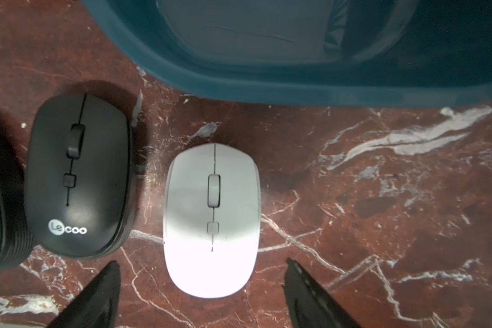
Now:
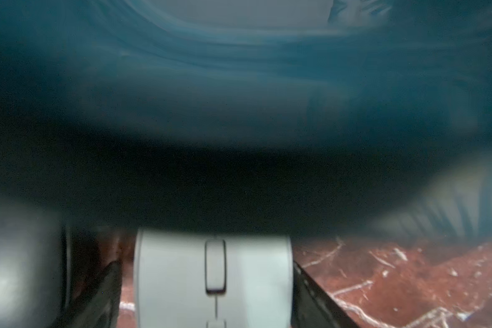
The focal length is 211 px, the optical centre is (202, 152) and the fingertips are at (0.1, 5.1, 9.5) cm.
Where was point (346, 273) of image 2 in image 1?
[303, 220]
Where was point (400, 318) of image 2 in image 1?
[345, 262]
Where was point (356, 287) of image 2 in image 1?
[311, 232]
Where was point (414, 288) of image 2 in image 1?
[353, 237]
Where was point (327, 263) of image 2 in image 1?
[289, 212]
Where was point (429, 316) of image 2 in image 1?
[366, 261]
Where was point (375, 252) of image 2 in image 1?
[322, 205]
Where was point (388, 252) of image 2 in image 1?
[331, 205]
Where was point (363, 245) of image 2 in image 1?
[313, 199]
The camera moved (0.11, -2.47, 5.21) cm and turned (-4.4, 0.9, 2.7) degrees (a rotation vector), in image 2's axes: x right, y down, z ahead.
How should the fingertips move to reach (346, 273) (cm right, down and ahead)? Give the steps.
Same point in image 1: (303, 220)
Lens distortion: small
Corrected for the turn = (303, 220) rotated by (4.4, -0.9, -2.7) degrees = (300, 198)
Disparity in y = 198 - 273 = -75 px
Pixels from centre = 198 - 152 = 46 px
Depth = (focal length * move down - pixels from centre * move ahead) / disparity = (211 * (-2.47) - 46 * 5.21) / (-75) = (-521.17 - 239.66) / (-75) = -760.83 / (-75) = 10.1 cm
Right of the camera: about 6.9 cm
Down from the camera: about 5.4 cm
From the fingertips = (right, down, depth) - fingertips = (6.9, 5.4, 10.1) - (0.1, 5.1, 9.5) = (6.8, 0.3, 0.6) cm
Between the fingers? no
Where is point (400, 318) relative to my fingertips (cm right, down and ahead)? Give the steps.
Same point in image 1: (345, 262)
Lens distortion: small
Corrected for the turn = (345, 262) rotated by (4.4, -0.9, -2.7) degrees = (340, 235)
Disparity in y = 235 - 318 = -83 px
Pixels from centre = 235 - 152 = 83 px
Depth = (focal length * move down - pixels from centre * move ahead) / disparity = (211 * (-2.47) - 83 * 5.21) / (-83) = (-521.17 - 432.43) / (-83) = -953.6 / (-83) = 11.5 cm
Right of the camera: about 10.8 cm
Down from the camera: about 8.5 cm
From the fingertips = (right, down, depth) - fingertips = (10.8, 8.5, 11.5) - (0.1, 5.1, 9.5) = (10.7, 3.4, 2.0) cm
Between the fingers? no
